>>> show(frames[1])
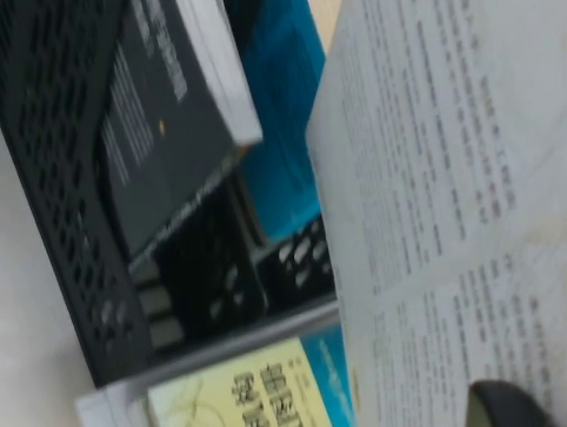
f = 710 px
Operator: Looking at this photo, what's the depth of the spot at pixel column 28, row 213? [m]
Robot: 0.508 m.
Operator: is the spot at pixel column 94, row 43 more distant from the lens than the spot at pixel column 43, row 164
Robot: No.
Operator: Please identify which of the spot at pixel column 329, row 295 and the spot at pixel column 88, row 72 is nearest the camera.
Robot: The spot at pixel column 88, row 72.
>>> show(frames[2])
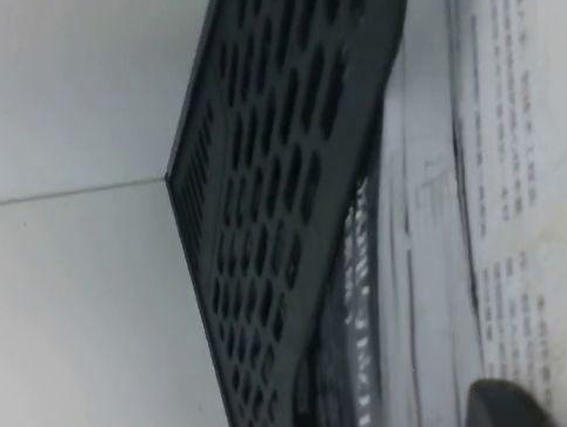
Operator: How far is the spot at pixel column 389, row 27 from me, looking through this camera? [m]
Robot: 0.136 m.
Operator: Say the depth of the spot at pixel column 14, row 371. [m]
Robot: 0.357 m.
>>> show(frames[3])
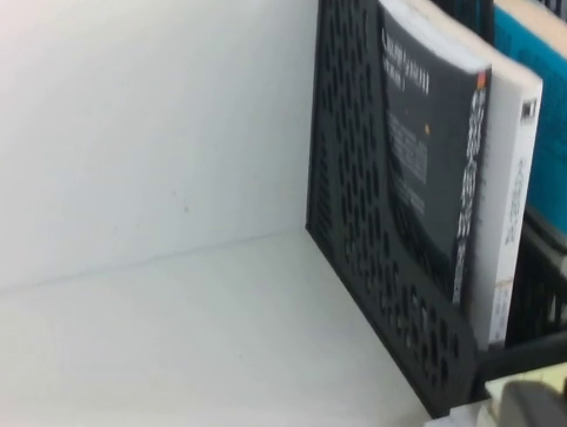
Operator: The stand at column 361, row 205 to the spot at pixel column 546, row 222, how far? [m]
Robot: 0.134 m.
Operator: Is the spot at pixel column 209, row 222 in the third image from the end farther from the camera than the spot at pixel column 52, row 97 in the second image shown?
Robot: Yes.
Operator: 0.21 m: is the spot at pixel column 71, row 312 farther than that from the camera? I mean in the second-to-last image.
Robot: Yes.
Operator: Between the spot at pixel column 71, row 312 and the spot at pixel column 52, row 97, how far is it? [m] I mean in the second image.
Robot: 0.114 m.
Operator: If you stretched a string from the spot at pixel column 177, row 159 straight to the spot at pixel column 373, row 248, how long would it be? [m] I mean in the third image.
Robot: 0.180 m.
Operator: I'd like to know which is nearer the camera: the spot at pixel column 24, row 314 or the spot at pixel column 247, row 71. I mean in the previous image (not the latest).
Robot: The spot at pixel column 247, row 71.
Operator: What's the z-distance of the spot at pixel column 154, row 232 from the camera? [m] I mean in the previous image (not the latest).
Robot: 0.410 m.
